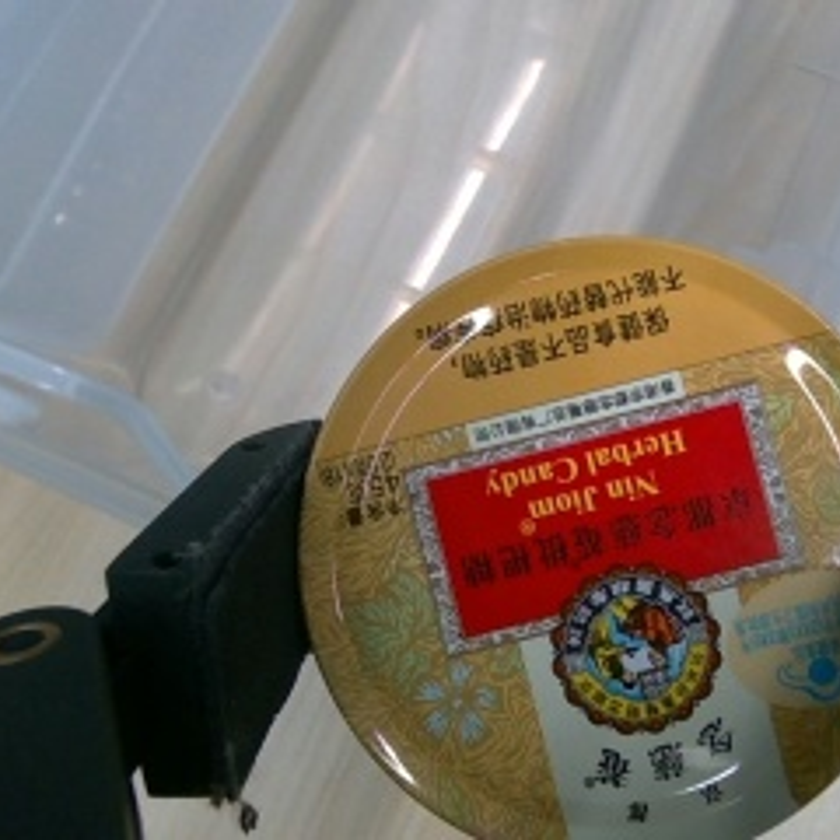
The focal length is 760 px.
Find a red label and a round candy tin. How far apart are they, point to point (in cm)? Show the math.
Red label: pixel (638, 498), depth: about 8.0 cm
Round candy tin: pixel (610, 568), depth: about 8.0 cm
Gap in the image plane: about 0.8 cm
Depth gap = 8.0 - 8.0 = 0.0 cm
Total distance = sqrt(gap in the image plane^2 + depth gap^2) = sqrt(0.8^2 + 0.0^2) = 0.8 cm
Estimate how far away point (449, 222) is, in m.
0.261
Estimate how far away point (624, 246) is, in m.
0.082
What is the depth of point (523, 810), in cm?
7.9
